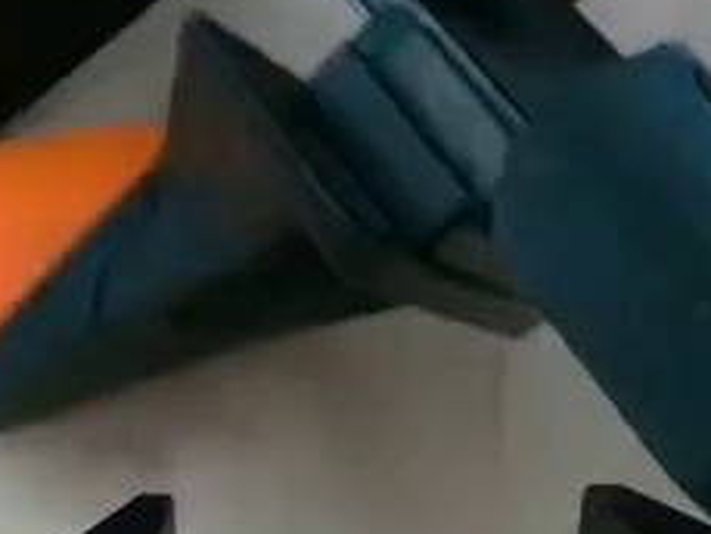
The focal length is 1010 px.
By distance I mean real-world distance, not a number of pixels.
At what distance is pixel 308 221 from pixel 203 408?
4.8cm

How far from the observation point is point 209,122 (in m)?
0.114

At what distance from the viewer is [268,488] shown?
5.32 inches

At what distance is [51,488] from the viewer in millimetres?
134

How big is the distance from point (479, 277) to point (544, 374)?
0.042m

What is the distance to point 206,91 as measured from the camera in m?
0.113

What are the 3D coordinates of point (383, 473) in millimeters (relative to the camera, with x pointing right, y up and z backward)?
(4, -28, -136)

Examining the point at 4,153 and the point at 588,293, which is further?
the point at 4,153

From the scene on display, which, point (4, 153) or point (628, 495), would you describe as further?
point (4, 153)

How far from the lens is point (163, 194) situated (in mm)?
120

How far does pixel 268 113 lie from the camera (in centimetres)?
10.5

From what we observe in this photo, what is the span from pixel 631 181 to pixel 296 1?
4.16 inches

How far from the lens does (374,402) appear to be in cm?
14.1

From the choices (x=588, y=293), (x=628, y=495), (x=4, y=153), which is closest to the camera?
(x=588, y=293)

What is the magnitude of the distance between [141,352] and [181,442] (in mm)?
20

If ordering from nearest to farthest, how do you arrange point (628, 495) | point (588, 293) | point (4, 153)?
1. point (588, 293)
2. point (628, 495)
3. point (4, 153)

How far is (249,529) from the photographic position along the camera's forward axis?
13.2 cm

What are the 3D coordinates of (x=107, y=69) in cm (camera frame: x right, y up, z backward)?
(-4.2, 3.3, -16.9)

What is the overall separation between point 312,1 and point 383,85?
0.077 meters

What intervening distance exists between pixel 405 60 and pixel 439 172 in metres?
0.012

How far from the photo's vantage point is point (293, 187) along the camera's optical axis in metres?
0.103

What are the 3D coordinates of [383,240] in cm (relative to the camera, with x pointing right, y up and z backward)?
(0.2, 0.2, -9.9)
